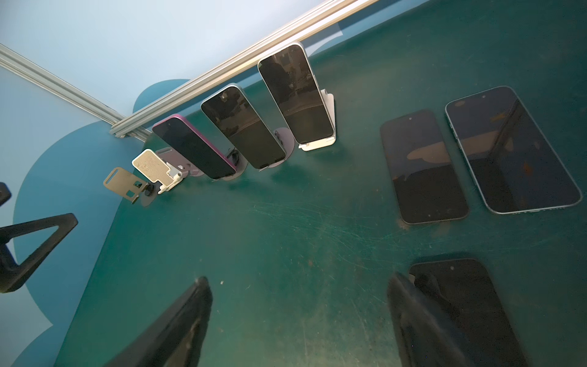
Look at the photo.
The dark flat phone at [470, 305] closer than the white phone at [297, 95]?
yes
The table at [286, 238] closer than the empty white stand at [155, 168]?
yes
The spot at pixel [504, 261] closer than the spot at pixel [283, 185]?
yes
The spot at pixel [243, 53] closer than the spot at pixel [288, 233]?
no
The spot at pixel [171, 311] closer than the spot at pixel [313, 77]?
yes
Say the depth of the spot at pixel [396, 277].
9.0cm
